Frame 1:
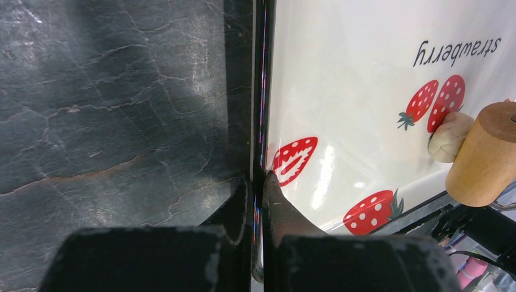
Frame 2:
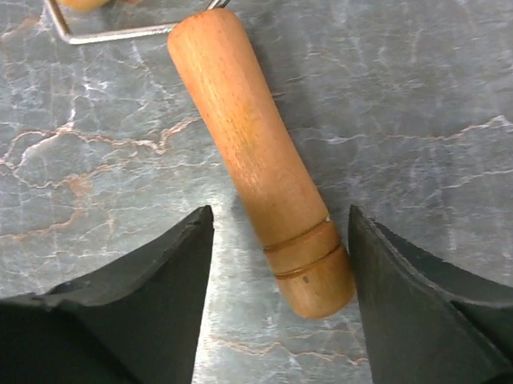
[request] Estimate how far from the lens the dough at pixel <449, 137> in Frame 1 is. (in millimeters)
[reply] I'd say 226 millimeters.
